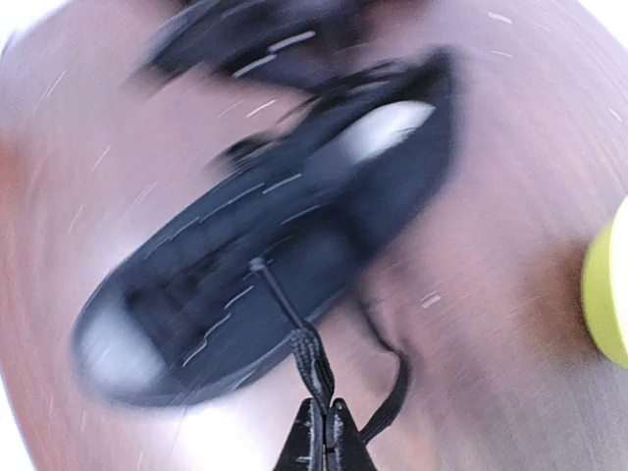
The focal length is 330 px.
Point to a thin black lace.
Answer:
(312,361)

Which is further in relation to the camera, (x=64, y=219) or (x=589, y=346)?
(x=64, y=219)

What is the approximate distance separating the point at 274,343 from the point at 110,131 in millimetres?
200

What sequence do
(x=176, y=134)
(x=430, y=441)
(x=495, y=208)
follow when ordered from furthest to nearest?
1. (x=176, y=134)
2. (x=495, y=208)
3. (x=430, y=441)

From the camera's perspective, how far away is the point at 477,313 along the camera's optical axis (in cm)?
16.8

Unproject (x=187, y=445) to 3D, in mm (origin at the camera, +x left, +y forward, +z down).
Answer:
(76, 155, 123)

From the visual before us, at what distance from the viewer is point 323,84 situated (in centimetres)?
15.6

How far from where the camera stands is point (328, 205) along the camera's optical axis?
167 millimetres

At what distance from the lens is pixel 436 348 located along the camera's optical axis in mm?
165

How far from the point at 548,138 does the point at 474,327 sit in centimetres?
14.7

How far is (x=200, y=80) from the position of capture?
0.221 metres

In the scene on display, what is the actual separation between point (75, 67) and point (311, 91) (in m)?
0.275

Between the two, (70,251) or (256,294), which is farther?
(70,251)

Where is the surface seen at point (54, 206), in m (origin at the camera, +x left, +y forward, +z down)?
(0.205, 0.202, -0.021)

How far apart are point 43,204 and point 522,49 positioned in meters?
0.418

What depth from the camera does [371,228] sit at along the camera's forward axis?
0.579 feet

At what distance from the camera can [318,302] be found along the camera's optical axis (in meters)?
0.170

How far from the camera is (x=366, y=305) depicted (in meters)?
0.173
